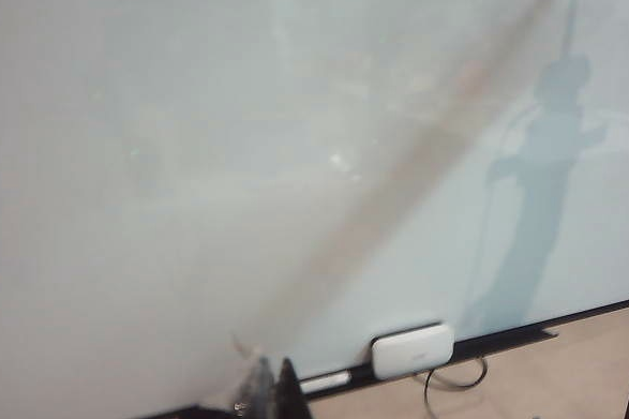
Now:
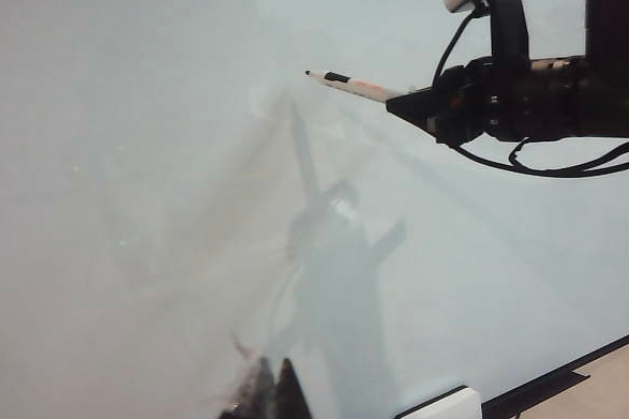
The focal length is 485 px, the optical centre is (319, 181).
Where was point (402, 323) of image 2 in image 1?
[395, 254]
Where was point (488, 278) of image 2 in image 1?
[481, 228]
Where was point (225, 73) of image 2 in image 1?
out of view
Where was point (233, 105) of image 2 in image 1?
[272, 18]
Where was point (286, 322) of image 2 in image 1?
[290, 233]
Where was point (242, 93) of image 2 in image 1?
[283, 8]
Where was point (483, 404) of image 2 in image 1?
[456, 343]
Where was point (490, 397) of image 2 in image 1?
[462, 337]
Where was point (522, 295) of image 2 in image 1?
[510, 250]
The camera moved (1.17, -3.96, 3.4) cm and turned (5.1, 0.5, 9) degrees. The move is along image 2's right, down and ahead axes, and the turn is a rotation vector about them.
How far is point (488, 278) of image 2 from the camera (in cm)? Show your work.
In image 1: (481, 228)
Lens distortion: small
Corrected for the turn = (481, 228) rotated by (-5.1, -0.5, -9) degrees = (487, 246)
Parallax in y = 246 − 278 = -32 px
Pixels from centre = 246 − 181 = 65 px
Depth = (focal length × move down − pixels from centre × move ahead) ÷ parallax = (485 × (-3.96) − 65 × 3.4) ÷ (-32) = (-1920.6 − 221) ÷ (-32) = -2141.6 ÷ (-32) = 66.9 cm
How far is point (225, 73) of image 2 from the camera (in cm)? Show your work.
In image 1: out of view, so can't triangulate
Estimated depth ≈ 49.5 cm
